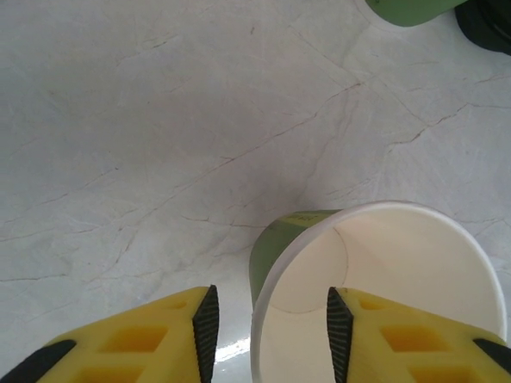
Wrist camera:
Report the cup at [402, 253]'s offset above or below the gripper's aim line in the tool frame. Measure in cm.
2.8 cm down.
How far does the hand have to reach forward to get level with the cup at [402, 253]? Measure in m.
0.057 m.
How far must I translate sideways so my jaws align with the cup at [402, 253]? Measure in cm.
6.0 cm right.
